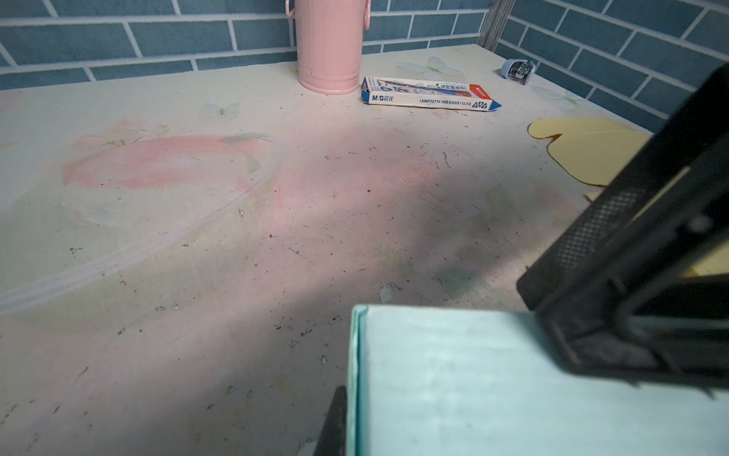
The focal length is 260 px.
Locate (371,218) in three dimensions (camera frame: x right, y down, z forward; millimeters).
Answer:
(15, -25, 231)

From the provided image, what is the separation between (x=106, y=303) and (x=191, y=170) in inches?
5.15

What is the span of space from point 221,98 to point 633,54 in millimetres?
687

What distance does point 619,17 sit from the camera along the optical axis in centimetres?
45.4

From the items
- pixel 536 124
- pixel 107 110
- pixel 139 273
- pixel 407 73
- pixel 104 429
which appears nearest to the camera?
pixel 104 429

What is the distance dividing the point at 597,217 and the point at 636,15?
647 millimetres

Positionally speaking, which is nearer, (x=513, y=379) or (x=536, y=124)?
(x=513, y=379)

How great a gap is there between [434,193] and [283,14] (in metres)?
0.375

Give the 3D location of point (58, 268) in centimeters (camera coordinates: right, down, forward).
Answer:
(-20.3, 1.2, 17.5)

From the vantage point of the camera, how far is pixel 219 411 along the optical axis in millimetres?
136

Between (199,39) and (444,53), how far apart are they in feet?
1.487

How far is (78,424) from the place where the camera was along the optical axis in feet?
0.419

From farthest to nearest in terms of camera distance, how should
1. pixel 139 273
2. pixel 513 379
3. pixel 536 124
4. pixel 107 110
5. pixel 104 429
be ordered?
pixel 536 124
pixel 107 110
pixel 139 273
pixel 104 429
pixel 513 379

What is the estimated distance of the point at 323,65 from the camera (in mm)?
341

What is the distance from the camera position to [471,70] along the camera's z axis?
48.5 cm

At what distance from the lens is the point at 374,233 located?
0.221 meters

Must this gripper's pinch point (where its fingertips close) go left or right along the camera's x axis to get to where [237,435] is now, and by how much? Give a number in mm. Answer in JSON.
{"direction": "left", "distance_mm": 60}

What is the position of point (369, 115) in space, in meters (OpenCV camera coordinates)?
(0.019, -0.167, 0.343)

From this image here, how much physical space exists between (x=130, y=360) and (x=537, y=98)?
0.608 m

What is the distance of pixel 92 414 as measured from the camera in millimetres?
131

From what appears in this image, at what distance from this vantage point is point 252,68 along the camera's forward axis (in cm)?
39.1

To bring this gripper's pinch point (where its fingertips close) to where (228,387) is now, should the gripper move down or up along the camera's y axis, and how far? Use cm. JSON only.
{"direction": "down", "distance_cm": 2.1}

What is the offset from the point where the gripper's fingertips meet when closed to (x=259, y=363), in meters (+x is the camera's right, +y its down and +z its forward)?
(-0.056, 0.013, 0.058)

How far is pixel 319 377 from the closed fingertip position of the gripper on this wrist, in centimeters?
6.3

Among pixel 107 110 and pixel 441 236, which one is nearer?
pixel 441 236

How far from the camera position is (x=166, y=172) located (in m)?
0.240

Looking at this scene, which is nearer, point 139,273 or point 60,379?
point 60,379
